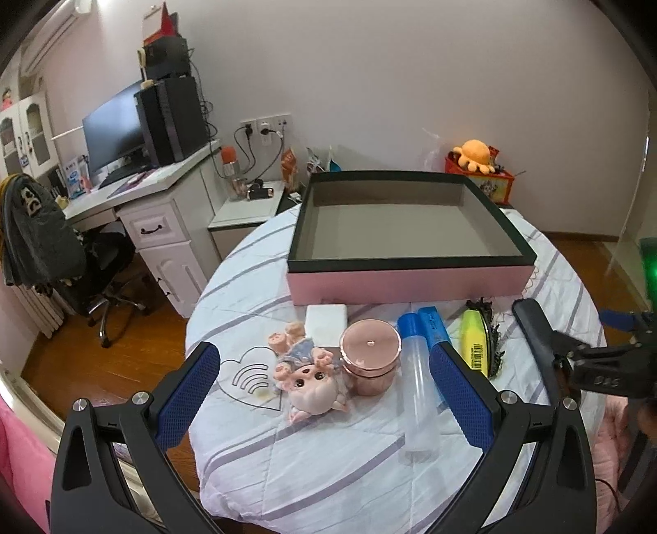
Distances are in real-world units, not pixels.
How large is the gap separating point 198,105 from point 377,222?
1.06m

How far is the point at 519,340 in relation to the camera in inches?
7.84

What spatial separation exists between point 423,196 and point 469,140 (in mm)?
1007

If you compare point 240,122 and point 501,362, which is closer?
point 501,362

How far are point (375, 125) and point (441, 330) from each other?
1.11m

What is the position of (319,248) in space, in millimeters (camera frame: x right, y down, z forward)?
(-4, -30, 337)

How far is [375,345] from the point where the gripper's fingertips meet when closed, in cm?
5.9

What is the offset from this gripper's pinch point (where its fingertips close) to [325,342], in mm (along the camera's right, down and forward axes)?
(3, 27, 81)

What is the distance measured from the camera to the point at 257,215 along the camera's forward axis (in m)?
1.00

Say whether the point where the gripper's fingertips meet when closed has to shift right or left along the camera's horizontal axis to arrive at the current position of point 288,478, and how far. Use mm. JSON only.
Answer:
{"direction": "left", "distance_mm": 25}

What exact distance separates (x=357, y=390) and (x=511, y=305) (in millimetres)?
205

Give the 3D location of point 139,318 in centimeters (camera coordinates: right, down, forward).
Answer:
(-107.6, 28.0, 118.5)

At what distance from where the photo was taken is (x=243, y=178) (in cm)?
110.1

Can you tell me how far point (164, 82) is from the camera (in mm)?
604

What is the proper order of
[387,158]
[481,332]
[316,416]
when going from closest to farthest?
[316,416] → [481,332] → [387,158]

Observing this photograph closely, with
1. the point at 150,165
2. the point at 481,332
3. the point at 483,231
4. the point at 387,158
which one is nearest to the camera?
the point at 481,332

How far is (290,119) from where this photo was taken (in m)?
1.03

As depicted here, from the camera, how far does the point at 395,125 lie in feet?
3.36

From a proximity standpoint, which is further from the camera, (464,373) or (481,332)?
(481,332)

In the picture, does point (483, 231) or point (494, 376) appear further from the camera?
point (483, 231)

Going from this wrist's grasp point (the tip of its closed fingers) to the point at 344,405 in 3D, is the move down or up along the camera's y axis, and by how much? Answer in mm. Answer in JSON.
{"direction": "down", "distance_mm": 67}

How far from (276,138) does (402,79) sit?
665mm

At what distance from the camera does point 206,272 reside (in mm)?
984

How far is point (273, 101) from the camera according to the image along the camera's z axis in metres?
0.97

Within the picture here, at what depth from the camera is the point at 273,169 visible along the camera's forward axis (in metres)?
1.19

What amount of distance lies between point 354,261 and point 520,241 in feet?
0.70

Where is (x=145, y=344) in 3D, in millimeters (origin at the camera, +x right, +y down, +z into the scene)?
(-933, 389, 1053)
